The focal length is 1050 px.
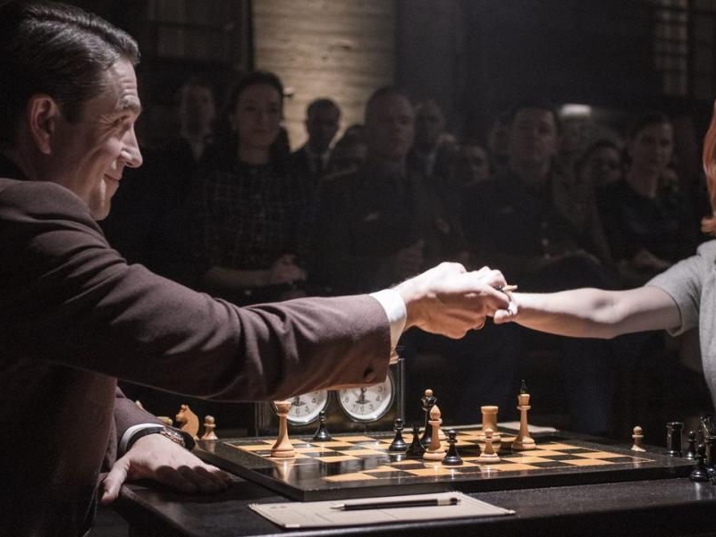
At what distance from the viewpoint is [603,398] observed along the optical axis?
524 centimetres

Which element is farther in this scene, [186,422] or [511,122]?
[511,122]

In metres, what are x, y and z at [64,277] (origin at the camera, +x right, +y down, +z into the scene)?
(-0.44, 0.01, 1.60)

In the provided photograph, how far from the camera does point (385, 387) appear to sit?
2.77 meters

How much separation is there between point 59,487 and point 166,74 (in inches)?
136

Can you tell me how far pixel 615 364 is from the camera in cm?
532

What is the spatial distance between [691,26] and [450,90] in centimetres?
179

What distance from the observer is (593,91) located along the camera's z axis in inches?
237

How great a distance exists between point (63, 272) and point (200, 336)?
0.75ft

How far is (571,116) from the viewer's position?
5875mm

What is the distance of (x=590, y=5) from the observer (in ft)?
19.8

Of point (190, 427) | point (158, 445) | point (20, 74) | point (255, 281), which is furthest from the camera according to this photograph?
point (255, 281)

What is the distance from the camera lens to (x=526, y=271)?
5376mm

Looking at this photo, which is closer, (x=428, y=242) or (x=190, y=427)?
(x=190, y=427)

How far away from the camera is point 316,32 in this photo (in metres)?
5.32

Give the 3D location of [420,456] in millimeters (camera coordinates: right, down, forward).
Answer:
(132, 397, 2219)

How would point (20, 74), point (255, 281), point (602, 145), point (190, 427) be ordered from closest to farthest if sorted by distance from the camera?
point (20, 74)
point (190, 427)
point (255, 281)
point (602, 145)

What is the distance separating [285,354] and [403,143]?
12.0 feet

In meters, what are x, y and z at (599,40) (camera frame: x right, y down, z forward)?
(1.40, -1.32, 6.03)

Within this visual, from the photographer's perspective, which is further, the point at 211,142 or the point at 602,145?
the point at 602,145

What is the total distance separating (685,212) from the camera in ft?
18.8

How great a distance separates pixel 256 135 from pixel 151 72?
566mm

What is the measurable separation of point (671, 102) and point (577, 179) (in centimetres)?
100
